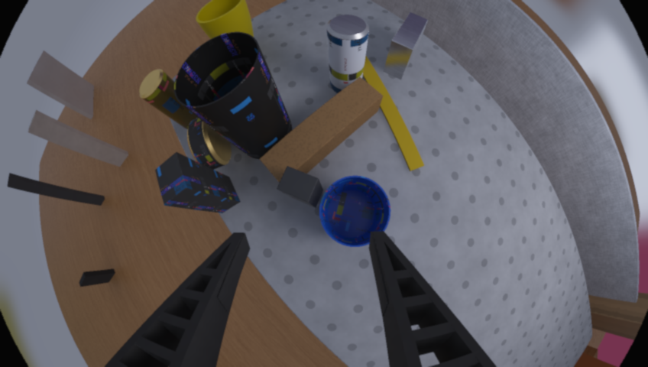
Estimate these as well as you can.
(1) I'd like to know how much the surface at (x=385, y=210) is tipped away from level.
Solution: around 88 degrees
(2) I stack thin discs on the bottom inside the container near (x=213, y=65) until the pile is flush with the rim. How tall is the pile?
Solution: around 17 centimetres
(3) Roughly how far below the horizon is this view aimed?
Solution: around 79 degrees
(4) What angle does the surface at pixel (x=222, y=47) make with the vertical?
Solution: around 0 degrees
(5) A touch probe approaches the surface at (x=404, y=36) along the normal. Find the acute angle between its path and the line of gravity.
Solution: around 0 degrees
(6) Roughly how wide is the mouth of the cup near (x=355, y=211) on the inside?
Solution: around 7 centimetres
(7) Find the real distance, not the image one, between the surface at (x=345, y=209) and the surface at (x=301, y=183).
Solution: around 10 centimetres
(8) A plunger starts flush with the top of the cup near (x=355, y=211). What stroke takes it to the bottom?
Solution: around 7 centimetres
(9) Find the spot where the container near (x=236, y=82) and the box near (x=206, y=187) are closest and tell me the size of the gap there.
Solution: around 4 centimetres
